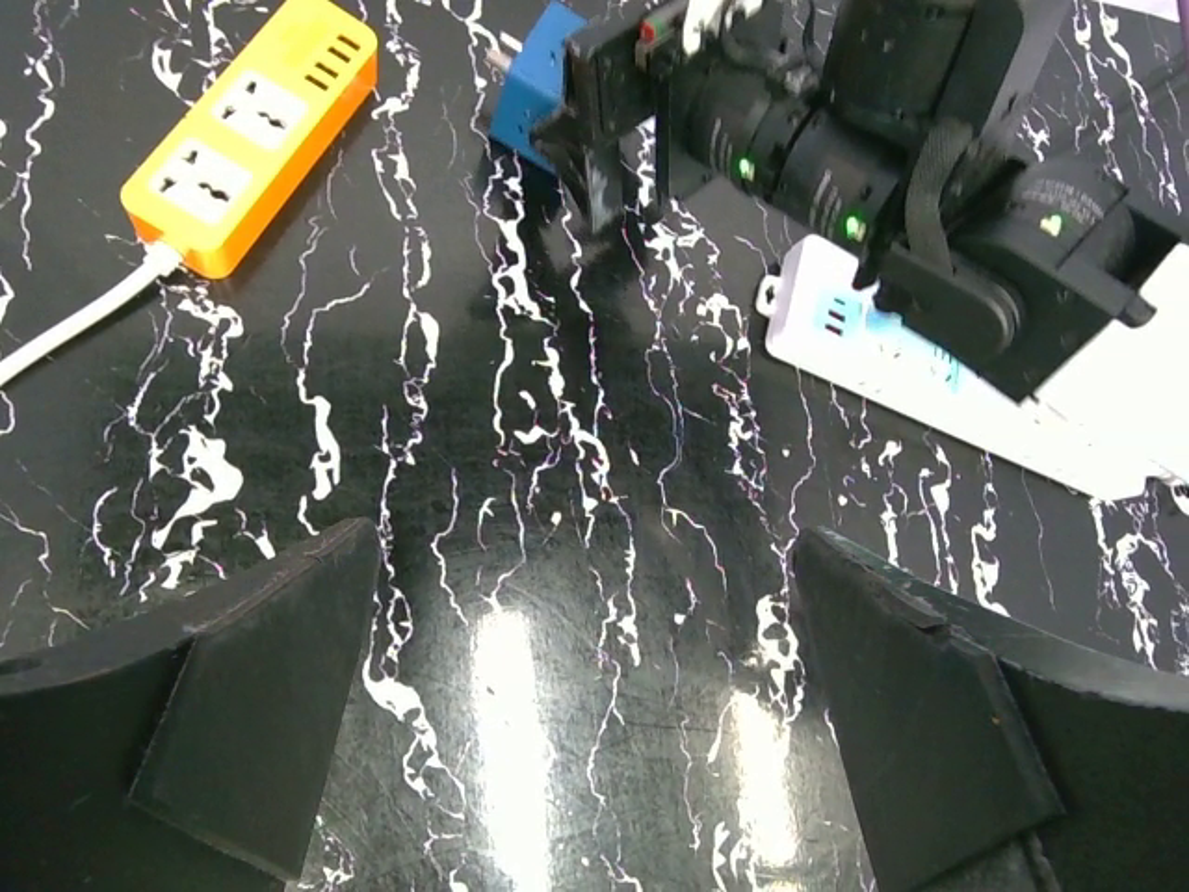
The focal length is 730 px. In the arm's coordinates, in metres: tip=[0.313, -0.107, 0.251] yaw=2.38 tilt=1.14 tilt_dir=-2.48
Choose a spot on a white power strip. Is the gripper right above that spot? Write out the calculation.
White power strip: at (844, 348)
Where the gripper would land: (439, 600)
Gap right in the picture ≈ 0.232 m
Gap up in the picture ≈ 0.159 m
Picture right, in the arm's axes = (cos(yaw), sin(yaw)) = (cos(2.38), sin(2.38)) = (-0.724, 0.690)
Picture up, in the arm's axes = (-sin(yaw), cos(yaw)) = (-0.690, -0.724)
Move = gap right · picture right + gap up · picture up = 0.232 · (-0.724, 0.690) + 0.159 · (-0.690, -0.724) = (-0.278, 0.045) m
Target = tip + move = (0.313, -0.107) + (-0.278, 0.045) = (0.035, -0.062) m
Distance to move = √((-0.278)² + 0.045²) = 0.282 m
Lined up (within 0.02 m)? 0.282 ≥ 0.02, so no
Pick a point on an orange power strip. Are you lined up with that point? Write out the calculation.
Orange power strip: at (216, 181)
Where the gripper would land: (439, 600)
Gap right in the picture ≈ -0.124 m
Gap up in the picture ≈ 0.193 m
Picture right, in the arm's axes = (cos(yaw), sin(yaw)) = (cos(2.38), sin(2.38)) = (-0.724, 0.690)
Picture up, in the arm's axes = (-sin(yaw), cos(yaw)) = (-0.690, -0.724)
Move = gap right · picture right + gap up · picture up = -0.124 · (-0.724, 0.690) + 0.193 · (-0.690, -0.724) = (-0.043, -0.225) m
Target = tip + move = (0.313, -0.107) + (-0.043, -0.225) = (0.270, -0.332) m
Distance to move = √((-0.043)² + (-0.225)²) = 0.229 m
Lined up (within 0.02 m)? 0.229 ≥ 0.02, so no
